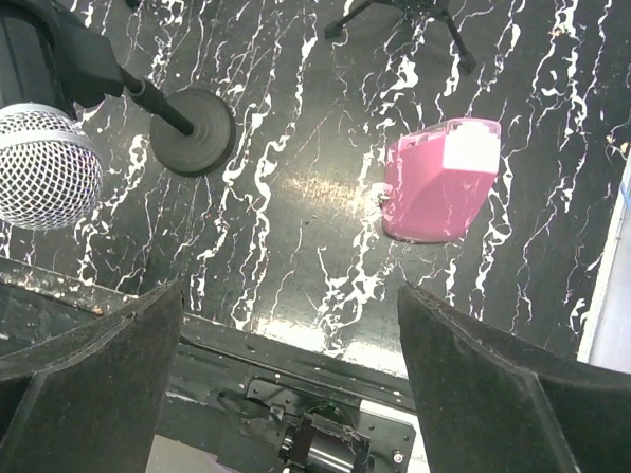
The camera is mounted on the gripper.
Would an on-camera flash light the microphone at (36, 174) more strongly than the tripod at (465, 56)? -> yes
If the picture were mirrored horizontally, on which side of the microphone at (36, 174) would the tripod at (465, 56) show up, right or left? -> left
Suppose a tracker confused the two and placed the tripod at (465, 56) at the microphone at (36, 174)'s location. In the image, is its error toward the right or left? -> left
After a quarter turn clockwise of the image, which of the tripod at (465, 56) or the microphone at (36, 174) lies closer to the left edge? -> the microphone
